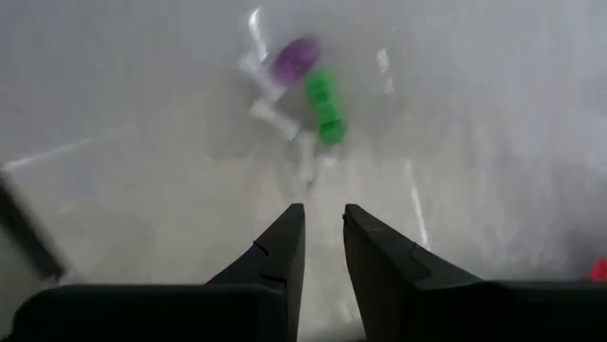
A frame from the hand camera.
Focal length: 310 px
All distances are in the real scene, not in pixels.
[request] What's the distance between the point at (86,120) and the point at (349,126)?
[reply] The point at (86,120) and the point at (349,126) sit about 12.8 centimeters from each other.
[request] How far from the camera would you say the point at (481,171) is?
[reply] The camera is separated from the point at (481,171) by 15.6 centimeters.
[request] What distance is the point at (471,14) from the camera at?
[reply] Measured from the camera, the point at (471,14) is 13.3 centimeters away.
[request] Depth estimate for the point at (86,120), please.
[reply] In camera coordinates, the point at (86,120) has a depth of 15.0 centimeters.
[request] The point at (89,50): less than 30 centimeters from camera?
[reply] Yes
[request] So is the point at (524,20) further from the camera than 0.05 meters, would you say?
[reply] Yes
